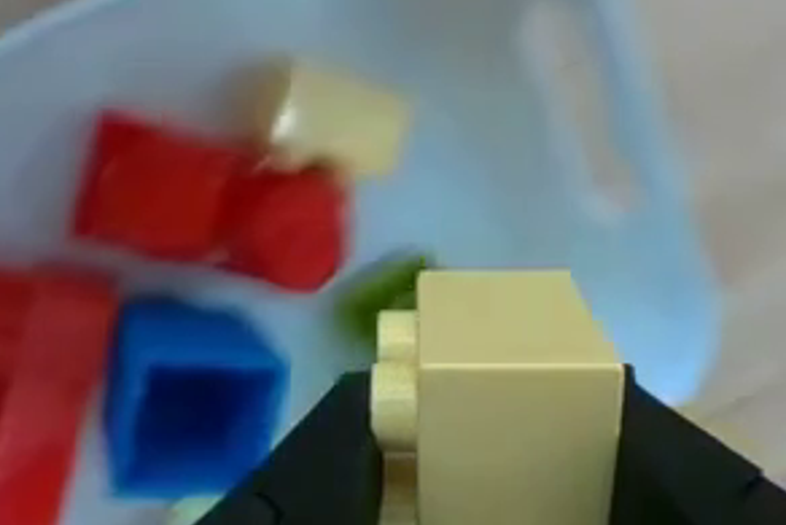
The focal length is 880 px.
### Is the blue block at pixel x=195, y=370's pixel column index in the image lower than the pale yellow block at pixel x=518, y=354's?
Yes.

### Splitting the image down the middle, would the left piece hold less or more of the blue block at pixel x=195, y=370 than the right piece?
More.

